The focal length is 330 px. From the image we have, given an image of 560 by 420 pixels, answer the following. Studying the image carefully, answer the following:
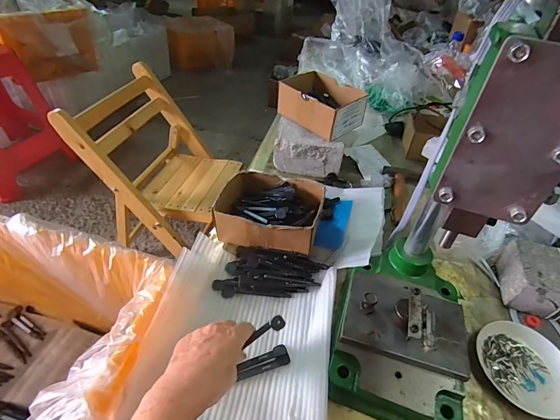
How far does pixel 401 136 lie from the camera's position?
0.85 metres

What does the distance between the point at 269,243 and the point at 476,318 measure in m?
0.33

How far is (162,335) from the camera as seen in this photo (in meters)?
0.42

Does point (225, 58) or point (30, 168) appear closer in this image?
point (30, 168)

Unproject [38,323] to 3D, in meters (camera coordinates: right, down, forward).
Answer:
(-0.448, 0.211, 0.640)

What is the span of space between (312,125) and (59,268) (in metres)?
0.51

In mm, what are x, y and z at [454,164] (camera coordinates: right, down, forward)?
(137, -35, 253)

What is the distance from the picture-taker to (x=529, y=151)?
0.23 m

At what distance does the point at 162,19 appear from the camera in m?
2.39

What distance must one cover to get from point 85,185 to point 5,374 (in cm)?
100.2

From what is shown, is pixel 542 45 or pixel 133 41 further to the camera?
pixel 133 41

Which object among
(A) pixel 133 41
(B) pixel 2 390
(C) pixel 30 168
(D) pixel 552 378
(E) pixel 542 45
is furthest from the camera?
(A) pixel 133 41

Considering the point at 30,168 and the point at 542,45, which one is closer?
the point at 542,45

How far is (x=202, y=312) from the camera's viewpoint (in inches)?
18.32

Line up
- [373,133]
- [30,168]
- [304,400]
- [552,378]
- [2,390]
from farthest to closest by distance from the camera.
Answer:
[30,168] → [373,133] → [2,390] → [552,378] → [304,400]

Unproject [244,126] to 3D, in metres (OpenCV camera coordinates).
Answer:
(-0.210, -0.498, 1.986)

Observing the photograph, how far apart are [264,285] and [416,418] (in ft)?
0.80

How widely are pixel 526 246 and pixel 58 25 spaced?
1.68 m

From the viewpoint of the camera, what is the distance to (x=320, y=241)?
560mm

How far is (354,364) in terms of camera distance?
1.274ft

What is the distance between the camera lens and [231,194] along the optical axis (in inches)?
22.45

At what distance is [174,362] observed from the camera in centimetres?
31.9

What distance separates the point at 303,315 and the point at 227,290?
115 mm
